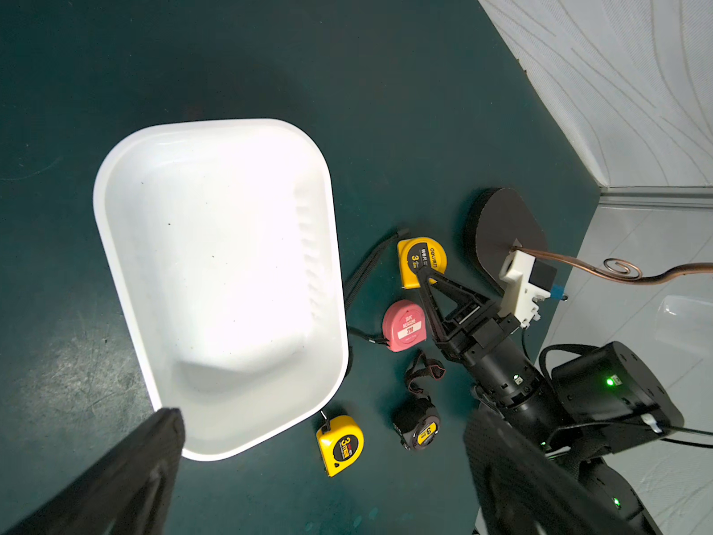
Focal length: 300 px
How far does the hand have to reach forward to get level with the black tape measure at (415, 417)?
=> 210 mm.
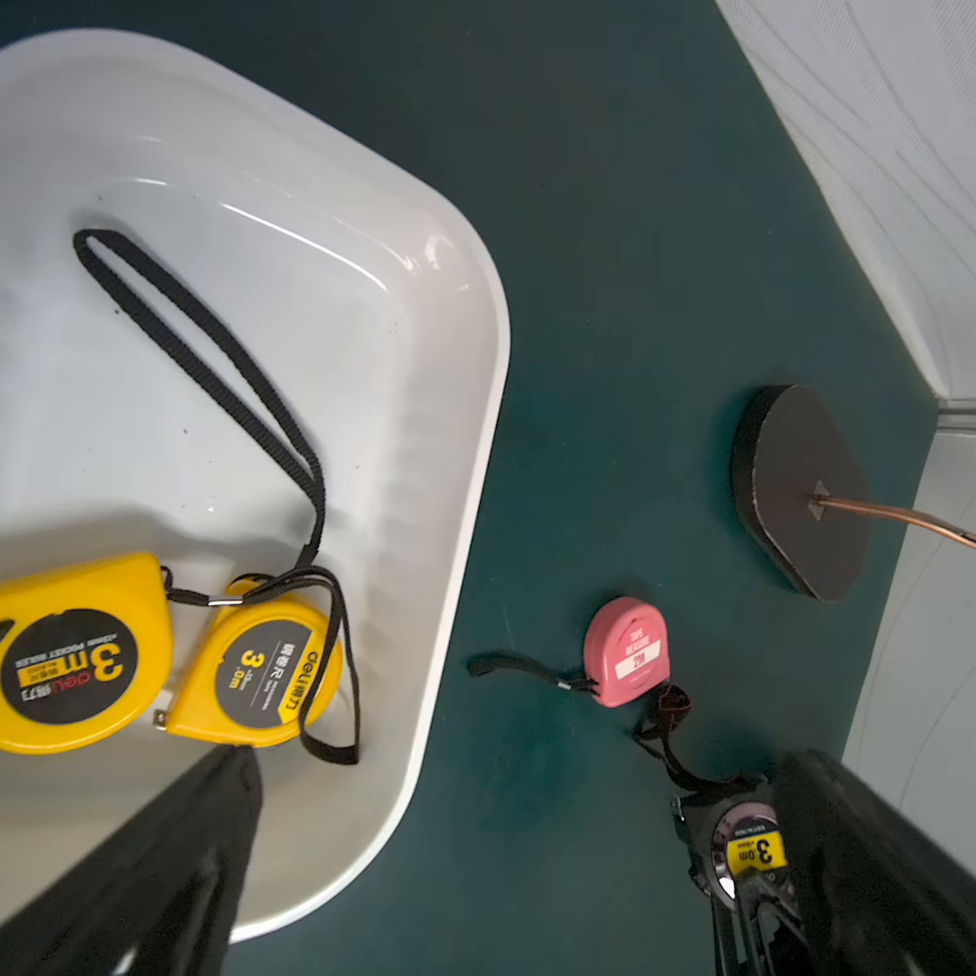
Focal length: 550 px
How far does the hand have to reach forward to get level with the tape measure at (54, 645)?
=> 68 mm.
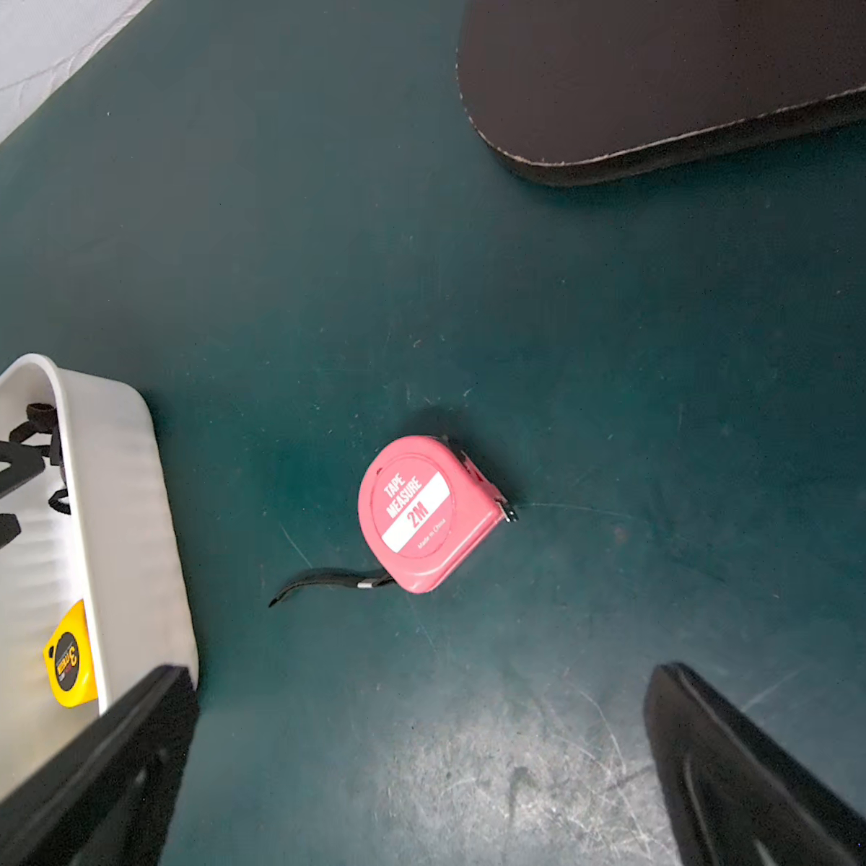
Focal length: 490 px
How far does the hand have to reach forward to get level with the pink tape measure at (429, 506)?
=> 115 mm.
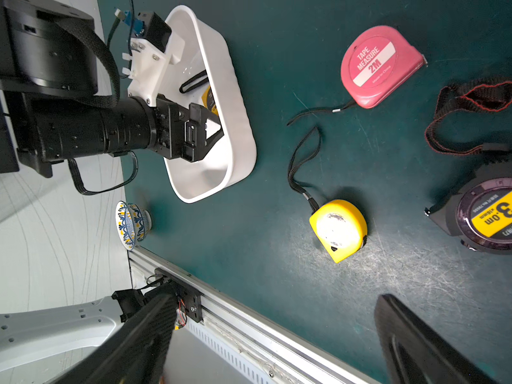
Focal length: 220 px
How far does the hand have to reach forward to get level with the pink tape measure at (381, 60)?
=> 167 mm.
